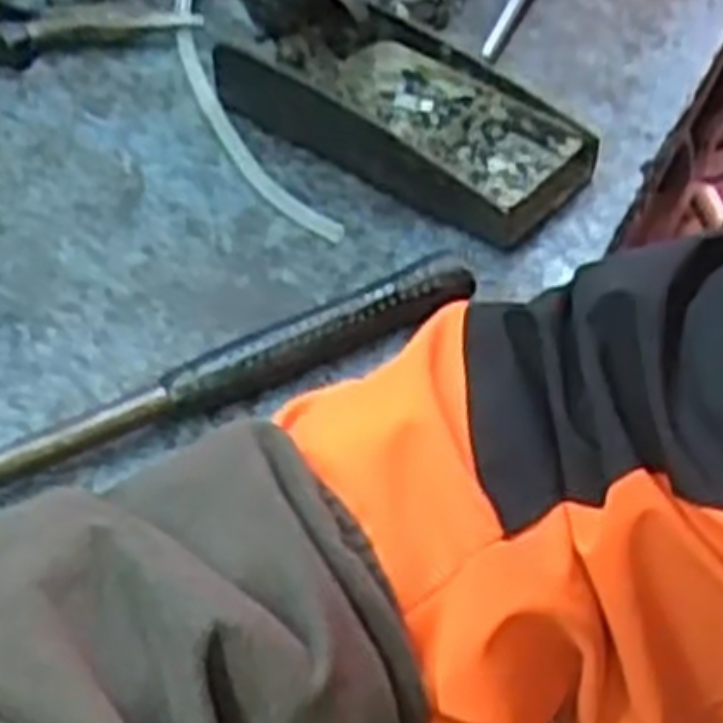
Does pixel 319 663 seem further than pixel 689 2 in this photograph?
No

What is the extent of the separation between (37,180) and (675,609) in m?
0.345

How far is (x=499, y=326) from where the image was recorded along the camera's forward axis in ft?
1.296

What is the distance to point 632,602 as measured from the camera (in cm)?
37.2

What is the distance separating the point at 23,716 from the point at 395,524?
0.111 m

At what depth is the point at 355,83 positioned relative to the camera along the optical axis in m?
0.613

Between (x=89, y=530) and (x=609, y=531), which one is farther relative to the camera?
(x=609, y=531)

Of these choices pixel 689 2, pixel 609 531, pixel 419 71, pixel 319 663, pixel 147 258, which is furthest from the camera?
pixel 689 2

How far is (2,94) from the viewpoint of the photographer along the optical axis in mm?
629

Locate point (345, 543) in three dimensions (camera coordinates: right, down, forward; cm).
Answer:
(-0.4, 4.7, 34.9)

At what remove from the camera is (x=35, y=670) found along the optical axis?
0.292 meters

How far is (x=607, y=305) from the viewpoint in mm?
371

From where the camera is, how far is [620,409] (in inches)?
14.94

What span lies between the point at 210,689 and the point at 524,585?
0.302 feet

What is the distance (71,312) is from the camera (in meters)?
0.530

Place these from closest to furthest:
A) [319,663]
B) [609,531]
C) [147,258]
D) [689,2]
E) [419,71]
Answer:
[319,663]
[609,531]
[147,258]
[419,71]
[689,2]

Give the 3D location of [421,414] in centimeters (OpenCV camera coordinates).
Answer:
(1.6, 1.5, 37.0)

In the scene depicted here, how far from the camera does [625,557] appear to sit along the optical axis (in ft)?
1.191

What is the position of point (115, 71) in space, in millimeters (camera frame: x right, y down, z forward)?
(-115, -135, 647)

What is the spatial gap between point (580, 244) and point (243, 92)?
165 millimetres

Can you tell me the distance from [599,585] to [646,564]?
15 millimetres

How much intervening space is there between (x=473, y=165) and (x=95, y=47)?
197mm

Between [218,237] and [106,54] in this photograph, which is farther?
[106,54]
